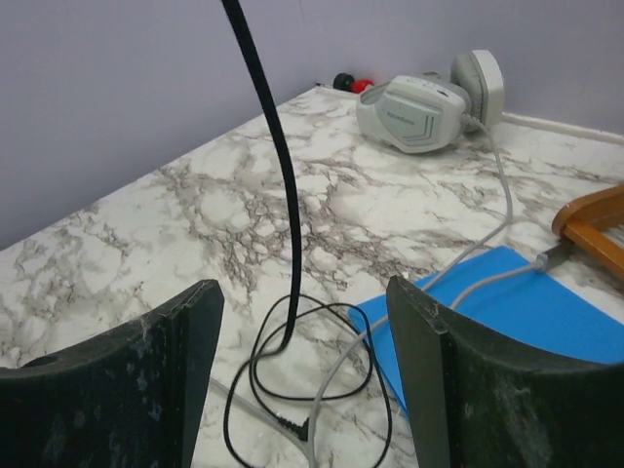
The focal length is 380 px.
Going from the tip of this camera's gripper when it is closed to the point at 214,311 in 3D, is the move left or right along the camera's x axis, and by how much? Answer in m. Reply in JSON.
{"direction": "left", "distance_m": 0.030}

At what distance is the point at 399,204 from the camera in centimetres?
42.9

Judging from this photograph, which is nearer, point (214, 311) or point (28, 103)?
point (214, 311)

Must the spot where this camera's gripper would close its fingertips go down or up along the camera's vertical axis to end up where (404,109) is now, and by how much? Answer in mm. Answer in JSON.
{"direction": "up", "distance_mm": 171}

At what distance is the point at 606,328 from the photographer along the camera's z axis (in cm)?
25.7

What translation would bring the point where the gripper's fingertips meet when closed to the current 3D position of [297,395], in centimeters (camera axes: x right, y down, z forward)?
(-0.7, 9.7, 13.1)

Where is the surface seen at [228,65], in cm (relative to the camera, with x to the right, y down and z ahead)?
(-15.8, -31.2, 69.4)

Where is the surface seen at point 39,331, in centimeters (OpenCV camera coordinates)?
(-28.3, 9.7, 38.8)

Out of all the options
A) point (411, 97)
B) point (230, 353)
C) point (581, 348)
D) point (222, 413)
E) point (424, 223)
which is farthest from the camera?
point (411, 97)

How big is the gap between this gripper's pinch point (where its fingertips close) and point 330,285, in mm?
210

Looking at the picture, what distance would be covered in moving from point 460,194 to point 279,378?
0.904 ft

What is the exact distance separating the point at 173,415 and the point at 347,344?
0.22m

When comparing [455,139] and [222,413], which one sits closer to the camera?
[222,413]

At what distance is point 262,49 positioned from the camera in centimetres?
72.7

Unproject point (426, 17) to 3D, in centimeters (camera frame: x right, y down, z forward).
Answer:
(16.5, -32.6, 56.0)

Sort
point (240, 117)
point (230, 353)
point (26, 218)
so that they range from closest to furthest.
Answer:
point (230, 353) → point (26, 218) → point (240, 117)

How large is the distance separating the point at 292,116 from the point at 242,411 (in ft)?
1.73

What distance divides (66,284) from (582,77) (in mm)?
656

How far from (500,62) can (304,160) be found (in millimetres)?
299

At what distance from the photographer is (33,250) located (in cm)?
51.1

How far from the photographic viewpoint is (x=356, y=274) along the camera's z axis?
36.1 cm

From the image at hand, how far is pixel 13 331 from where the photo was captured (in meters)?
0.39

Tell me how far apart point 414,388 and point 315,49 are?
31.52 inches

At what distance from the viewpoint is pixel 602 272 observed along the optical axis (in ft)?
1.01

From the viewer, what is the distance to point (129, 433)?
0.251ft

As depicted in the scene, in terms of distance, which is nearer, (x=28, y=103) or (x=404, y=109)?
(x=404, y=109)

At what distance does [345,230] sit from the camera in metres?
0.41
